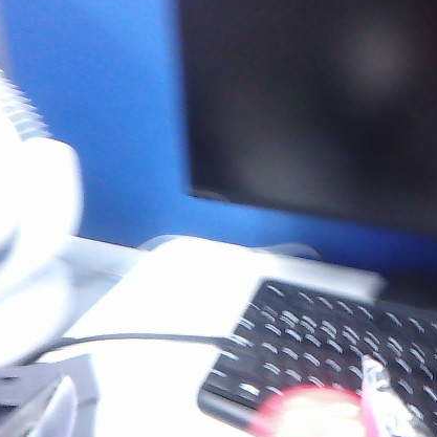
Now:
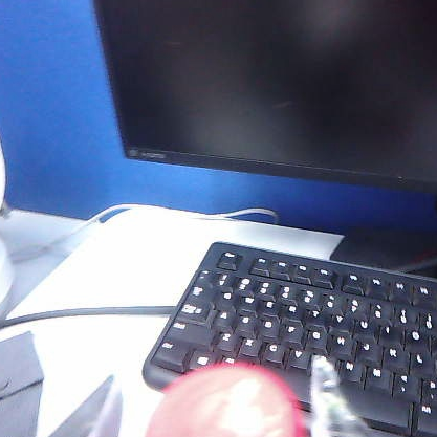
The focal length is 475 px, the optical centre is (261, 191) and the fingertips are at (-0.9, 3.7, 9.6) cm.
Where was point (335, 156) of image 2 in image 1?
[379, 201]
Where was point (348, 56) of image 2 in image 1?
[394, 109]
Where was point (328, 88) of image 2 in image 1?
[374, 138]
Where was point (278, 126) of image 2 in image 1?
[325, 171]
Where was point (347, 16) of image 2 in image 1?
[395, 73]
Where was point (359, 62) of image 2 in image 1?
[405, 115]
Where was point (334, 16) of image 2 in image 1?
[383, 73]
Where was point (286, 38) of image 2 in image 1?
[337, 91]
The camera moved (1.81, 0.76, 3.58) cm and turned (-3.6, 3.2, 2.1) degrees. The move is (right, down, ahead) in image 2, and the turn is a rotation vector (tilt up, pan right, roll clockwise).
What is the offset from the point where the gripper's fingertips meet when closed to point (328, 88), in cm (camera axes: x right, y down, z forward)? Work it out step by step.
Same point in image 1: (374, 138)
Lens distortion: small
Without the rotation = (374, 138) rotated by (3.6, -3.2, -2.1) degrees = (345, 105)
Shift in x = 345 − 328 = 17 px
Pixels from centre = 345 − 261 = 84 px
Depth = (focal length × move right − pixels from centre × move ahead) ÷ shift = (475 × 1.81 − 84 × 3.58) ÷ 17 = (859.75 − 300.72) ÷ 17 = 559.03 ÷ 17 = 32.9 cm
Right of the camera = (x − centre x) × depth ÷ focal length = (328 − 261) × 32.9 ÷ 475 = 4.6 cm
Down from the camera = (y − centre y) × depth ÷ focal length = (88 − 191) × 32.9 ÷ 475 = -7.1 cm
From the fingertips = (right, down, depth) − fingertips = (4.6, -7.1, 32.9) − (-0.9, 3.7, 9.6) = (5.5, -10.8, 23.3) cm
Between the fingers? no
